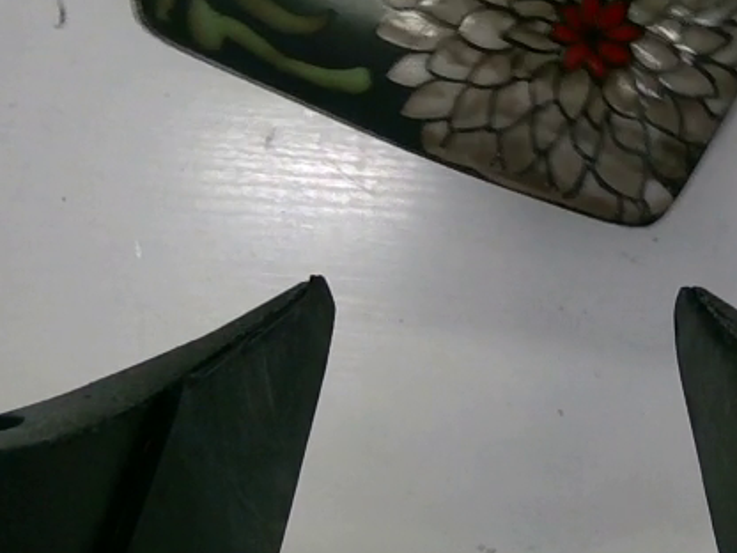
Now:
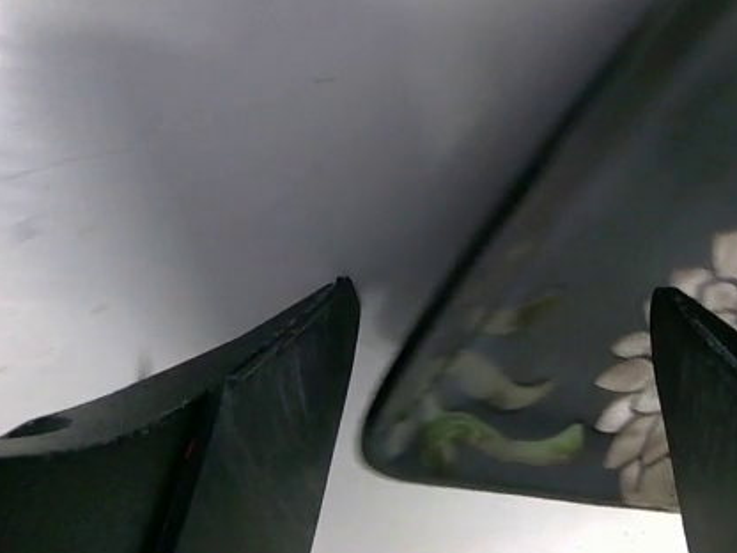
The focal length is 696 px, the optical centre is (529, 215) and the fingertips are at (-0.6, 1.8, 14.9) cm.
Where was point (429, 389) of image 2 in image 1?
out of view
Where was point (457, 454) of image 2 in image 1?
[229, 48]
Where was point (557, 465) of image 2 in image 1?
[341, 92]
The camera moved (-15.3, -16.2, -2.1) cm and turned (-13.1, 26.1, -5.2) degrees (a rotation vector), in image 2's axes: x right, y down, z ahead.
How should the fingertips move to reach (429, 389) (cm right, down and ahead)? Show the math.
In image 1: out of view, so can't triangulate
Depth by eye: about 14.6 cm
Right of the camera = (x - centre x) * depth / focal length = (429 - 529) * 14.6 / 696 = -2.1 cm
Down from the camera = (y - centre y) * depth / focal length = (389 - 215) * 14.6 / 696 = 3.6 cm
From the fingertips = (right, down, depth) - fingertips = (-2.1, 3.6, 14.6) - (-0.6, 1.8, 14.9) = (-1.5, 1.8, -0.3) cm
Between the fingers? yes
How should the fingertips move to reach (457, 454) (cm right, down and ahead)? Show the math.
In image 1: (229, 48)
Lens distortion: small
With the camera's turn undone = (229, 48) rotated by (13.1, -26.1, 5.2) degrees = (-326, -320)
Parallax in x = -326 - 457 = -783 px
Pixels from centre = -326 - 529 = -855 px
Depth = (focal length * move right - pixels from centre * move ahead) / parallax = (696 * (-15.3) - (-855) * (-2.1)) / (-783) = (-10648.8 - 1795.5) / (-783) = -12444.3 / (-783) = 15.9 cm
Right of the camera = (x - centre x) * depth / focal length = (457 - 529) * 15.9 / 696 = -1.6 cm
Down from the camera = (y - centre y) * depth / focal length = (454 - 215) * 15.9 / 696 = 5.5 cm
From the fingertips = (right, down, depth) - fingertips = (-1.6, 5.5, 15.9) - (-0.6, 1.8, 14.9) = (-1.0, 3.7, 1.0) cm
Between the fingers? no
